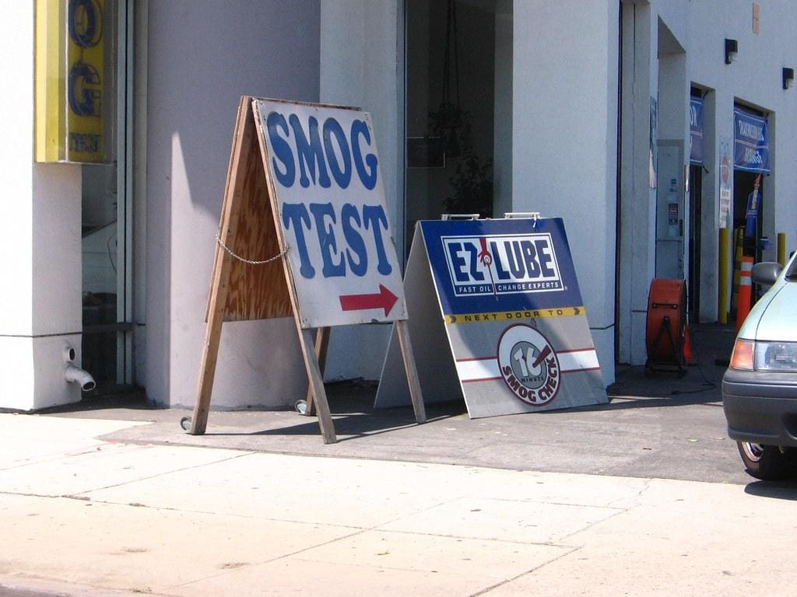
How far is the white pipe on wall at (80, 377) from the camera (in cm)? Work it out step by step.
Edge pixels: (64, 369), (95, 387)
Physical span ≈ 29.6 cm
Span in the image = √((95 − 64)² + (387 − 369)²) = 36 px
Focal length ≈ 1210 px
Depth = focal length × physical span / span in the image = 1210 × 29.6 / 36 = 994.9 cm
